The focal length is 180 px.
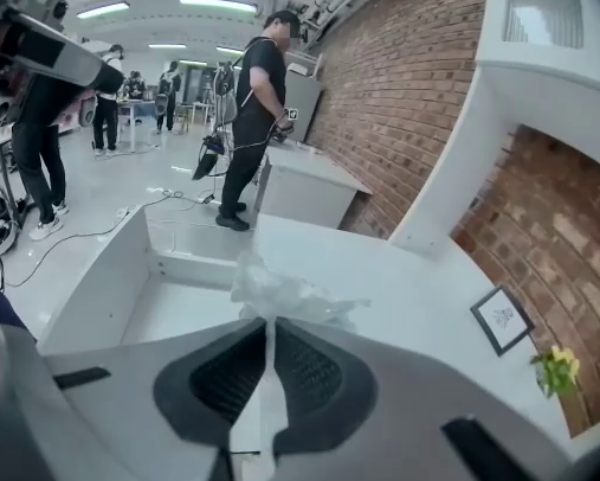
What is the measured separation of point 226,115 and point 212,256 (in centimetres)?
99.1

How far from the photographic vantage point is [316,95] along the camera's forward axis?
1833mm

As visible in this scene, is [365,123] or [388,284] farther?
[365,123]

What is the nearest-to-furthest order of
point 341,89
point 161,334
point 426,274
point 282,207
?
1. point 161,334
2. point 426,274
3. point 282,207
4. point 341,89

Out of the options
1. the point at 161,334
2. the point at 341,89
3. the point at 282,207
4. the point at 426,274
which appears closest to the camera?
the point at 161,334

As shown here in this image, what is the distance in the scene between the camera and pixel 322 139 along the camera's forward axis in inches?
69.51

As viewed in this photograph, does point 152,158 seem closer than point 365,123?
No

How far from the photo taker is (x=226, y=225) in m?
1.465

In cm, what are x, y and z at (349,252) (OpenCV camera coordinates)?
(10.4, 2.6, 37.3)

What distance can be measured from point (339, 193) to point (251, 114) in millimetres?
732

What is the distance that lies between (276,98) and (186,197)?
4.407 feet

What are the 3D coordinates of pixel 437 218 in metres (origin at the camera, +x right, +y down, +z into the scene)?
(0.396, -0.058, 0.460)

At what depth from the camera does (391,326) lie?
258mm

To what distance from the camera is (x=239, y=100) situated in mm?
902

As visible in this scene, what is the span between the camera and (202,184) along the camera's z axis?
1911 millimetres

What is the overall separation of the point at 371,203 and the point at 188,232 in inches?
53.35

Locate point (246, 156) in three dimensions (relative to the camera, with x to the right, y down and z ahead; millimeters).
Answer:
(-355, -575, 1114)

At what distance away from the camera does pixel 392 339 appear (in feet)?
0.784

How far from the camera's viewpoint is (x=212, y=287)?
39.6cm

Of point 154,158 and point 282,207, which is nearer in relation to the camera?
point 282,207

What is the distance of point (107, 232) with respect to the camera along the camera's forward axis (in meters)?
0.895

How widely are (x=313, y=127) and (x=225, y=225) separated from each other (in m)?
1.683

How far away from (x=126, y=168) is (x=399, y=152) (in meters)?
2.938
